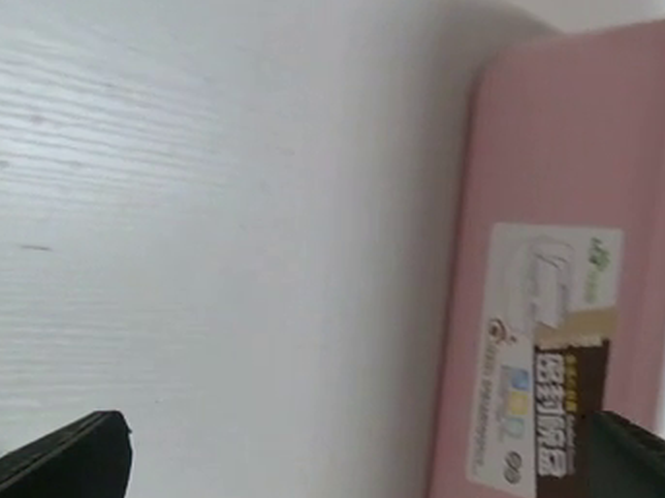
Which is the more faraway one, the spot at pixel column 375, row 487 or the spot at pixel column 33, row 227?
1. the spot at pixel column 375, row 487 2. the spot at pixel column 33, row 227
1.

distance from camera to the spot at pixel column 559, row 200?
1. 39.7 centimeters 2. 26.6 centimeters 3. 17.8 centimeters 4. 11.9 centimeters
1.

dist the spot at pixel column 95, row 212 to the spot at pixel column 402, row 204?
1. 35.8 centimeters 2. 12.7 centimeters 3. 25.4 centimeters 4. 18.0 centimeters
4.

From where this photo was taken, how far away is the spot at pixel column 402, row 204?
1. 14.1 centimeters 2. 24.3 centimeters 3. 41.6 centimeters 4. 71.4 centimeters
3.

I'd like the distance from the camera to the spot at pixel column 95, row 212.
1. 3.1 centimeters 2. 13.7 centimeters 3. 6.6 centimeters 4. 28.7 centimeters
4.

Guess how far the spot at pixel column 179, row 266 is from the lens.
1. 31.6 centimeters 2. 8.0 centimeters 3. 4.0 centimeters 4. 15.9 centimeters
1.

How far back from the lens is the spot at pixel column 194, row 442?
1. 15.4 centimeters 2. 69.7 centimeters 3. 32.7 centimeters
3.

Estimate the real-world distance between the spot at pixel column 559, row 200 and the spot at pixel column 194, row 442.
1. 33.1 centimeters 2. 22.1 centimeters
2.

